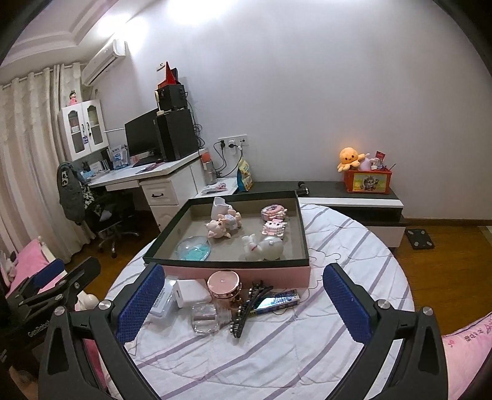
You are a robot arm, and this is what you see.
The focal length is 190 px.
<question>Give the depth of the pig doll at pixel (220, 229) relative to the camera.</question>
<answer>39.5 cm.</answer>
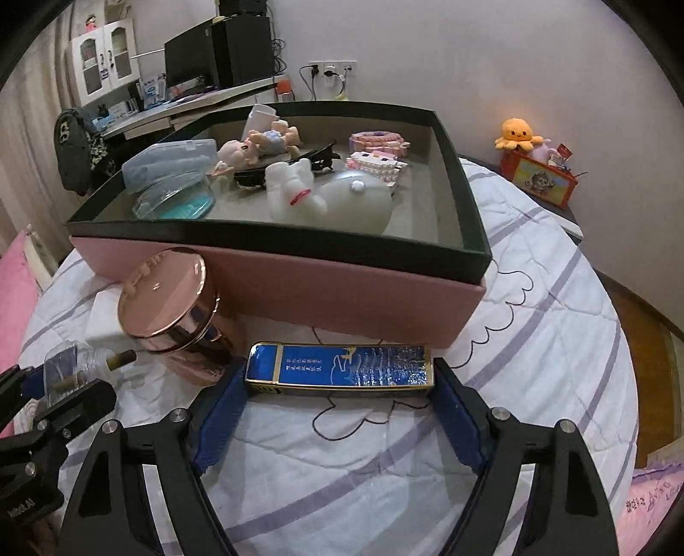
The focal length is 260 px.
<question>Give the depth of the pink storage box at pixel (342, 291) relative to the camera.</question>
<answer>10.0 cm.</answer>
